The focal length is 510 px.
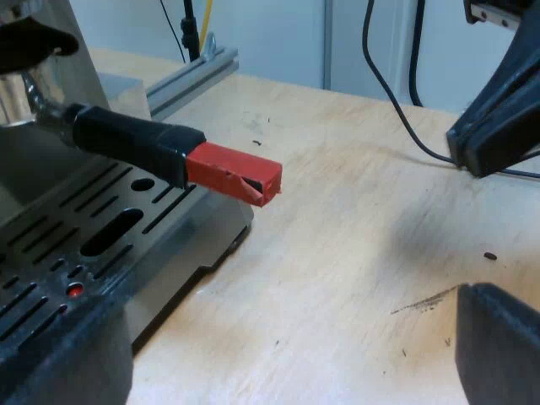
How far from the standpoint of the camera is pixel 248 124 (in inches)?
24.07

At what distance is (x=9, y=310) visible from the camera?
12.12 inches

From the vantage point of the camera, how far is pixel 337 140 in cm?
57.4

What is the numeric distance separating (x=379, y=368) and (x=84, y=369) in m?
0.270

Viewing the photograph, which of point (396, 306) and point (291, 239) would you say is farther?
point (291, 239)

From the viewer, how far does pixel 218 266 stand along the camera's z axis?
0.416 meters

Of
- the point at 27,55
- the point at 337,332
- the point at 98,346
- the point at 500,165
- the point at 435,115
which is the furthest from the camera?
the point at 435,115

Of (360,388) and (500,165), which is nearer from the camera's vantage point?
(500,165)

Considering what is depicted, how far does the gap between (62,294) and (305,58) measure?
135.4 centimetres

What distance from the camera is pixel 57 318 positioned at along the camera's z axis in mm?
303

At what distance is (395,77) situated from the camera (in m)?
1.498

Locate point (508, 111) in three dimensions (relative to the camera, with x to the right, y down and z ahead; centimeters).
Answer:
(9.4, -4.2, 21.0)

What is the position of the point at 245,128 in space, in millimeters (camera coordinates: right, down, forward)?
(-37, -102, 602)

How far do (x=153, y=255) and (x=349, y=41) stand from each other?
1.296m

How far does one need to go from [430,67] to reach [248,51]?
20.83 inches

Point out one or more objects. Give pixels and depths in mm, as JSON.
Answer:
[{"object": "pale wooden tabletop", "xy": [354, 245], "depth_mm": 432}, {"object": "stainless espresso machine", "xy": [59, 228], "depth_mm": 369}]

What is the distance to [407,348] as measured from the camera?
34.7cm

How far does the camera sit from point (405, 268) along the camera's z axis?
408mm
